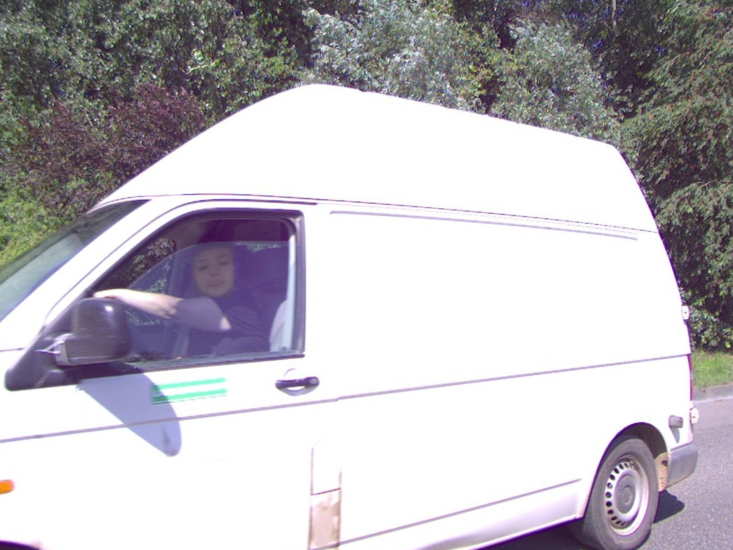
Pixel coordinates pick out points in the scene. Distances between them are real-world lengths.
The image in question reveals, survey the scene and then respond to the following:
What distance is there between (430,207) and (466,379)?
0.81m

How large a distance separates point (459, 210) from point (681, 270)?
2.06 metres

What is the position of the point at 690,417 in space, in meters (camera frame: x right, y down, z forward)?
(2.16, 0.93, 4.41)

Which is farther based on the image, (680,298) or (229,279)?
(680,298)

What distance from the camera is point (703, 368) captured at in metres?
4.26

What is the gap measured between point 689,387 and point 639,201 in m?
1.19

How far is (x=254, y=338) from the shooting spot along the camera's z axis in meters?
2.25

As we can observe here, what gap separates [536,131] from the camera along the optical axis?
3691 millimetres

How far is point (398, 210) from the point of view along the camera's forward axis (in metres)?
2.83

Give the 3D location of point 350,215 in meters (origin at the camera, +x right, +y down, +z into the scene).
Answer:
(-0.08, -0.25, 2.71)

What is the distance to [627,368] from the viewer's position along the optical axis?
3.72 m

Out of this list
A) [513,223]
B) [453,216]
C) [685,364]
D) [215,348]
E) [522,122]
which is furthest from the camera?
[685,364]

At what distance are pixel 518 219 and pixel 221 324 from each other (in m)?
1.83

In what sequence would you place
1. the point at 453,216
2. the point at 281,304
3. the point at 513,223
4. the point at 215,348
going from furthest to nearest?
the point at 513,223 → the point at 453,216 → the point at 281,304 → the point at 215,348

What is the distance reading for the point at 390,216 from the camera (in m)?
2.86

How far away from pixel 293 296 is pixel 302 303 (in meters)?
0.36

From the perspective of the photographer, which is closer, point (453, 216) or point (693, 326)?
point (453, 216)

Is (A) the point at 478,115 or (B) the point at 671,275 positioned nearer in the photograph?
(A) the point at 478,115

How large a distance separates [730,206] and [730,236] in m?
0.87

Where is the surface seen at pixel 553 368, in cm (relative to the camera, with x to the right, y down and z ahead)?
(95, 47, 332)

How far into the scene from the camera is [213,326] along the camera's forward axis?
88.4 inches

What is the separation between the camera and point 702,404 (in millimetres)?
4227

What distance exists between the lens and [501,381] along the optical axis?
121 inches
